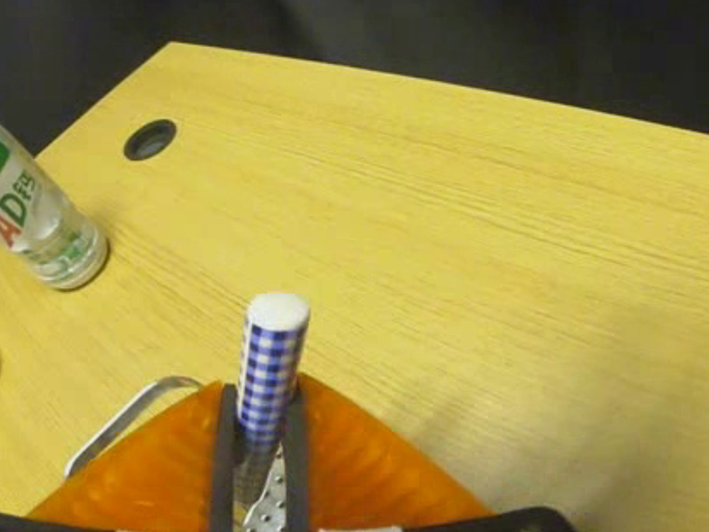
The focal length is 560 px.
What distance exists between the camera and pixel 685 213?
0.264 metres

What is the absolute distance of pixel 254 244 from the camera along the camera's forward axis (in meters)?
0.355

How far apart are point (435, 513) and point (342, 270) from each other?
9.20 inches

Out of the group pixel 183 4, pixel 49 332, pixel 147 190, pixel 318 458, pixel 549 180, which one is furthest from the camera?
pixel 183 4

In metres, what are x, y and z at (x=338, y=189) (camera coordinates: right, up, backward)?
(-0.010, 0.056, -0.361)

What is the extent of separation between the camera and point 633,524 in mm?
191

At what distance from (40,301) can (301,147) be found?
0.234 meters

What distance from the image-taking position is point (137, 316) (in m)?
0.342

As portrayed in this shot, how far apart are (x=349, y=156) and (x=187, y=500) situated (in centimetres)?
31.4

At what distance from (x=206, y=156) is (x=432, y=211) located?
0.202 metres

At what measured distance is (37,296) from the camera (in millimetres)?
375

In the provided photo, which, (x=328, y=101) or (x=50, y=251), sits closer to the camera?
(x=50, y=251)

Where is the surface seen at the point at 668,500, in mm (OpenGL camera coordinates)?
(134, -119, -191)

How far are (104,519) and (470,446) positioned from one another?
0.610ft

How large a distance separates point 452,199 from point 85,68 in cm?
57.9

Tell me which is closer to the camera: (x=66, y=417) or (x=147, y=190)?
(x=66, y=417)

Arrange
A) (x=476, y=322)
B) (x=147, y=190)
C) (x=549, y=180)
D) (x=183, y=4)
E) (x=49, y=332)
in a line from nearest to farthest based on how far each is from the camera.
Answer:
1. (x=476, y=322)
2. (x=549, y=180)
3. (x=49, y=332)
4. (x=147, y=190)
5. (x=183, y=4)

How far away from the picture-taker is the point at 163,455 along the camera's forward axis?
0.109 metres

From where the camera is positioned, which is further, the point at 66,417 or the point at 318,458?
the point at 66,417

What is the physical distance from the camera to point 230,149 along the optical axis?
0.423 m

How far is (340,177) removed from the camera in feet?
1.206

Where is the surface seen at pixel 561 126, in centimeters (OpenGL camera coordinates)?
(13.2, 9.3, -32.8)

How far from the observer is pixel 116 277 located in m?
0.368
